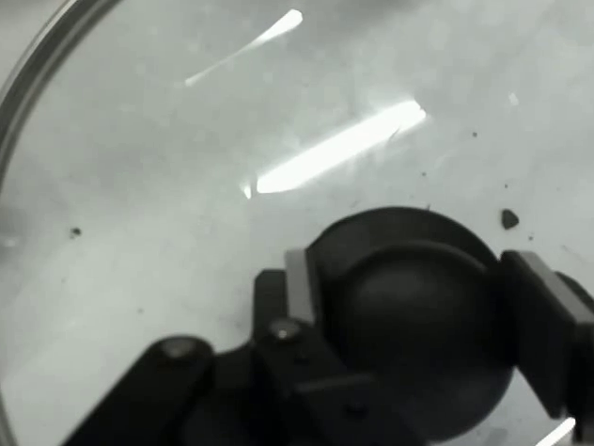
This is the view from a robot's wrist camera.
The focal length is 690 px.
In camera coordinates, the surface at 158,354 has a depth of 115 mm.
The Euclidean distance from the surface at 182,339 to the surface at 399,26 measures 130 mm.
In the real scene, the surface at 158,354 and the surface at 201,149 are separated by 105 mm, point to point.
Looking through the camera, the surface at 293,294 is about 143 mm away.
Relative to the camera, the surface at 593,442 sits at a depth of 117 mm.
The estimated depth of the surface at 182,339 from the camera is 118 mm.
